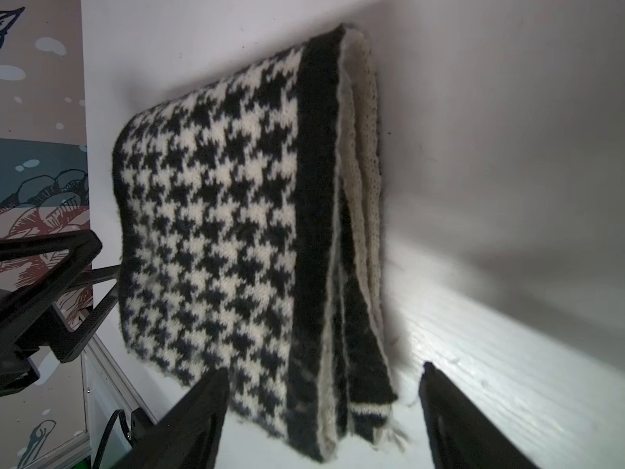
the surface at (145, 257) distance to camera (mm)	199
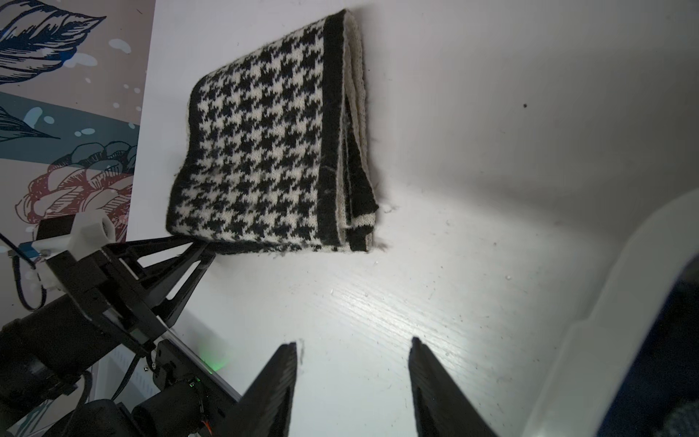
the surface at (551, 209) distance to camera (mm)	171
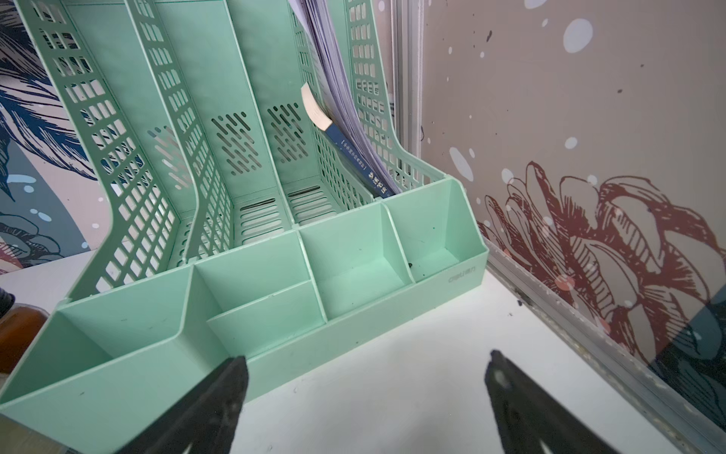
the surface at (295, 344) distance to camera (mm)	195
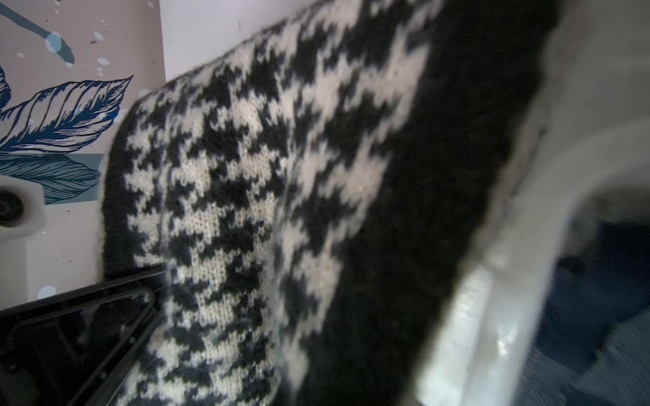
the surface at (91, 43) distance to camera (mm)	399
